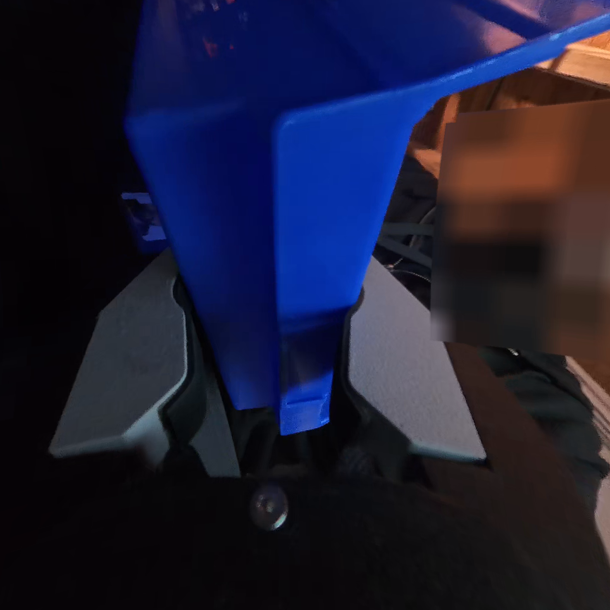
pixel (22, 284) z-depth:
16 centimeters.
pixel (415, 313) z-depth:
10 centimeters.
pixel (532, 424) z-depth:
7 centimeters.
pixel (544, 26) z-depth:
6 centimeters.
